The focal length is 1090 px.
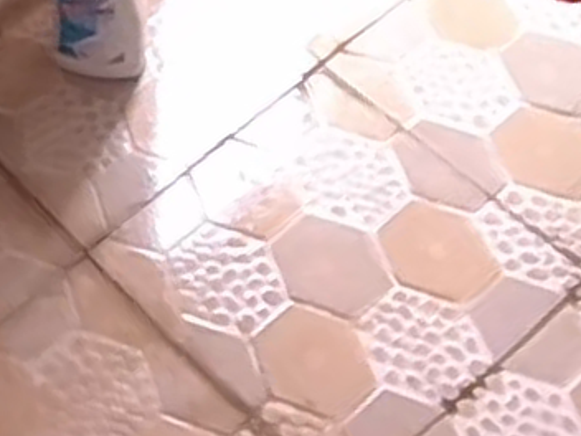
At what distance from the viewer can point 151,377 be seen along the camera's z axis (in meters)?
0.916

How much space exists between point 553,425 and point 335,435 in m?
0.173

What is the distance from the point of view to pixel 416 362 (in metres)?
0.960

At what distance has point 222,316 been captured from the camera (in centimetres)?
95.2

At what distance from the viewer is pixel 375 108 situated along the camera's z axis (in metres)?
1.093

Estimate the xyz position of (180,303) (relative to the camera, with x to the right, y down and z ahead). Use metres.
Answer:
(-0.096, 0.075, 0.959)

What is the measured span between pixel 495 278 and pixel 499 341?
2.32 inches

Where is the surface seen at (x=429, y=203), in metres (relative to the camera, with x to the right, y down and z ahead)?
(0.120, -0.013, 1.039)

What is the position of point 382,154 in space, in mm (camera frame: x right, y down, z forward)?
(80, -59, 1048)

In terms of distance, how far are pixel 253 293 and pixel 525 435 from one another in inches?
9.54

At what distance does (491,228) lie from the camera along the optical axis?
103.5 centimetres

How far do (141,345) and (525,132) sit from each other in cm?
42.8

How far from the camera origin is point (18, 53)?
1.058m

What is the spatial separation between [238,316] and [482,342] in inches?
8.03

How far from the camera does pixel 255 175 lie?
1028 mm

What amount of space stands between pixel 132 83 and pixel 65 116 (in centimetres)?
7.7

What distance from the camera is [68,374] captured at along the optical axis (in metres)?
0.900

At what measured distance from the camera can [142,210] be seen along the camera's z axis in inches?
39.27
